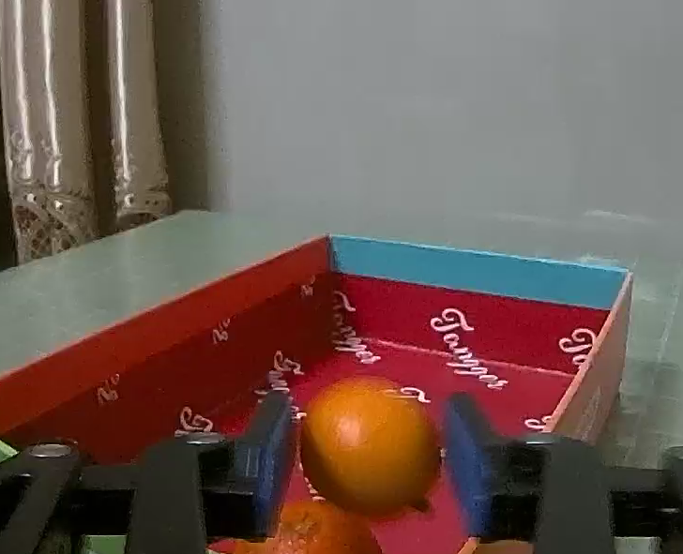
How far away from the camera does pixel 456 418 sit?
11.9 cm

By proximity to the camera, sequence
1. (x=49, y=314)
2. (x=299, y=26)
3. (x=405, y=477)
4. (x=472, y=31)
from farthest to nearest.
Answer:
1. (x=299, y=26)
2. (x=472, y=31)
3. (x=49, y=314)
4. (x=405, y=477)

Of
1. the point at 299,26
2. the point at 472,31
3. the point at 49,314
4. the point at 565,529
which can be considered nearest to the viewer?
the point at 565,529

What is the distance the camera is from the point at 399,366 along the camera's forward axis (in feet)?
1.16

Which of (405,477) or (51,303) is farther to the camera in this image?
(51,303)

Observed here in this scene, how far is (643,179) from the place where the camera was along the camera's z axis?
1.749 ft

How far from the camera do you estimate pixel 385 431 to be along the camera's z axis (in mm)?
121

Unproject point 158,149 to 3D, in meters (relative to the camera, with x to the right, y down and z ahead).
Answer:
(-0.201, -0.137, 0.743)

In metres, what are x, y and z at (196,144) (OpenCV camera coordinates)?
(-0.166, -0.150, 0.784)

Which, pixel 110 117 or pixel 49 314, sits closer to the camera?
pixel 49 314

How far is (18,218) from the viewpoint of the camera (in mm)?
754

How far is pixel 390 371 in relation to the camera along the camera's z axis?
34.6 centimetres

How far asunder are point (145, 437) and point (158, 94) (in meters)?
0.60

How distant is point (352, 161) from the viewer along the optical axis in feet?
2.23

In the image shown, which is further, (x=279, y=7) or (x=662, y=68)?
(x=279, y=7)

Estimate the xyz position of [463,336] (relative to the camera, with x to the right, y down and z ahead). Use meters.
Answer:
(0.062, 0.030, 0.354)

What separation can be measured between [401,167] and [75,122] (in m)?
0.35

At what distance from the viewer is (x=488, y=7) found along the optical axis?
566mm

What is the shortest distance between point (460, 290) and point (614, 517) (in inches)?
10.54

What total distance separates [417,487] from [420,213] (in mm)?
545

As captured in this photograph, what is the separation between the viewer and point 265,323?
343 mm

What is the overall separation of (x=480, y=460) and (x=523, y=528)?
0.01 metres

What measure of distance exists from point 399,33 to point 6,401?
508 millimetres
